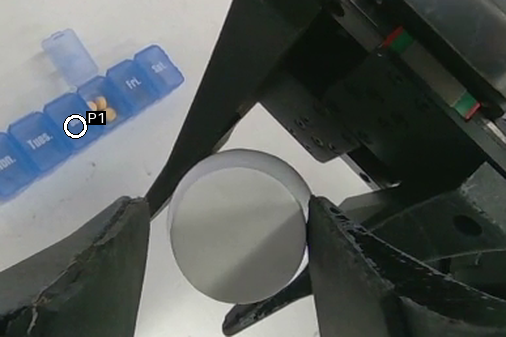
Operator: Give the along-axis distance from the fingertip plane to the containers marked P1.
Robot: 15.4 centimeters
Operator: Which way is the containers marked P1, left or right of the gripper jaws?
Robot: left
